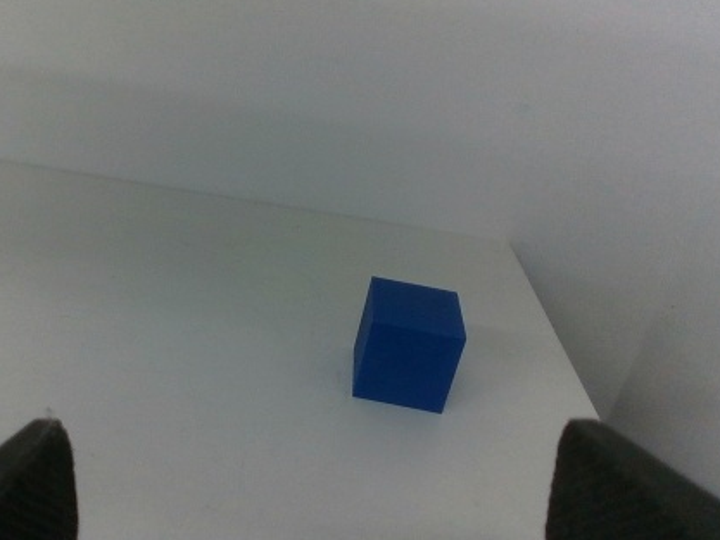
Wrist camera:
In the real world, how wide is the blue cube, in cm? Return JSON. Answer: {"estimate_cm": 5}
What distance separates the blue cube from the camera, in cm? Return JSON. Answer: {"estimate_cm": 40}
